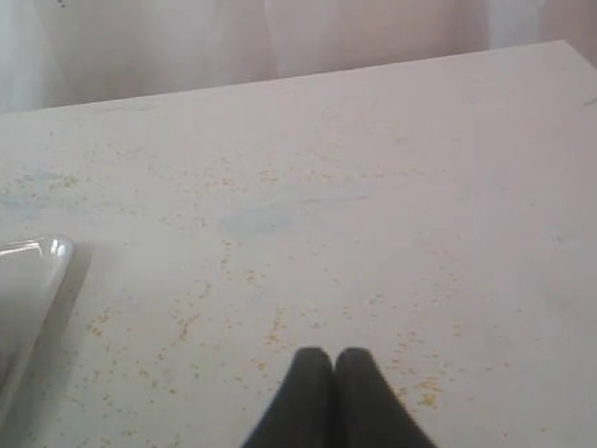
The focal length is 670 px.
**Compare the depth of the point at (90, 348) and the point at (0, 103); which is closer to the camera?**
the point at (90, 348)

**Compare the depth of the point at (493, 421) and the point at (400, 418); which is closer to the camera?**
the point at (400, 418)

**Compare the depth of the point at (581, 182) and the point at (536, 318); which is closer to the camera?**
the point at (536, 318)

**Depth estimate for the point at (388, 339), please. [cm]**
35.9 cm

**how far is the point at (581, 182) from the point at (536, 318) in real life
[cm]**
15.0 cm

